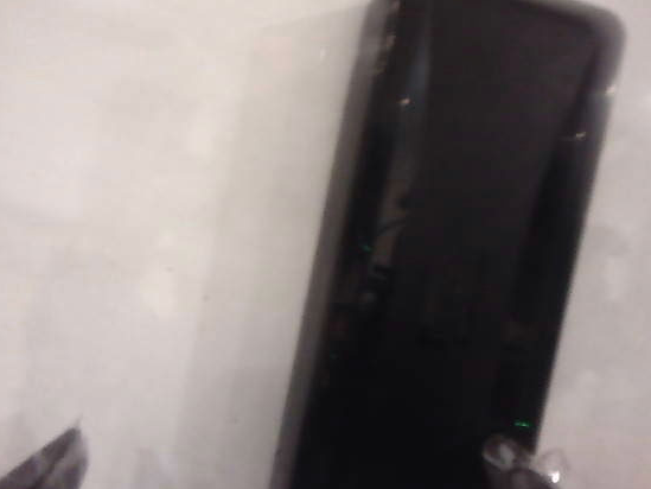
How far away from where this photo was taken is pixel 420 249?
0.133 metres

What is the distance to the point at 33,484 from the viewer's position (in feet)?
0.268

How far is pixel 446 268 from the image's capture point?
13.4 centimetres

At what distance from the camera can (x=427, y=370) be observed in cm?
13.4

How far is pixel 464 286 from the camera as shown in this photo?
135mm

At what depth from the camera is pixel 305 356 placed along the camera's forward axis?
0.446 ft

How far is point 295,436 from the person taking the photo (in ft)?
0.441

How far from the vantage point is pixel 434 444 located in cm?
13.5

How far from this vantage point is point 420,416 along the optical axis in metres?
0.135
